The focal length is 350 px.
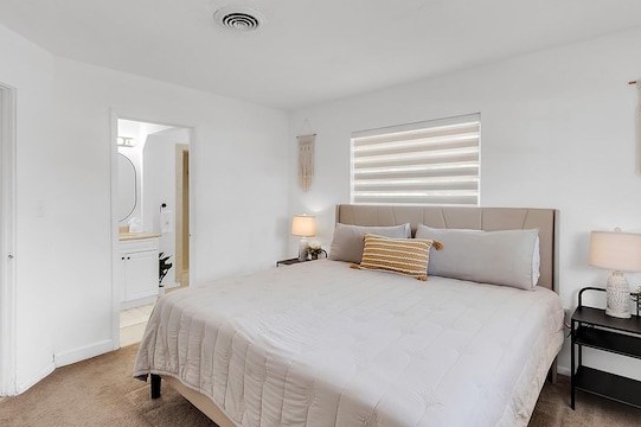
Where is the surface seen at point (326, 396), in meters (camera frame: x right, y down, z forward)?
(0.02, 0.67, 1.30)

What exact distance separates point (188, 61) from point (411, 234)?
8.30ft

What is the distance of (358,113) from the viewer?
3951mm

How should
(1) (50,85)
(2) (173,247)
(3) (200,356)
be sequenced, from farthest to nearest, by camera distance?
(2) (173,247) > (1) (50,85) > (3) (200,356)

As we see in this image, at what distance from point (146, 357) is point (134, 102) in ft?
7.46

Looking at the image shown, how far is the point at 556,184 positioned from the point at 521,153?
1.16ft

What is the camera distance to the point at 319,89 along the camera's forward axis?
3721mm

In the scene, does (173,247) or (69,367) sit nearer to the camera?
(69,367)

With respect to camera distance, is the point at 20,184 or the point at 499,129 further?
the point at 499,129

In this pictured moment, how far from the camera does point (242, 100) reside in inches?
162

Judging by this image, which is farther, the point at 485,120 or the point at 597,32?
the point at 485,120

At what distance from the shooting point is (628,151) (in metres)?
2.47

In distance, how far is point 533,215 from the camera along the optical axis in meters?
2.80

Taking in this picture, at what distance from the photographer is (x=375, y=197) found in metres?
3.89

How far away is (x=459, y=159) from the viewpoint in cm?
327

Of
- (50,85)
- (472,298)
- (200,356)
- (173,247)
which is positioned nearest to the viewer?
(200,356)

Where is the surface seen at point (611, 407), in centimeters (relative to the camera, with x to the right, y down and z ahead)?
(189, 125, 235)

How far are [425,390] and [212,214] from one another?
3.17 metres

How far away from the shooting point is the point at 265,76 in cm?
327

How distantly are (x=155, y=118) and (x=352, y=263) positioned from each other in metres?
2.39

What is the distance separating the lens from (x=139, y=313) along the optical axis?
13.4 feet

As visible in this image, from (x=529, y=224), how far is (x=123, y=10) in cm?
325

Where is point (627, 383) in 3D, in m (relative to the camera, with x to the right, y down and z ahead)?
(2.01, 1.11, 2.38)
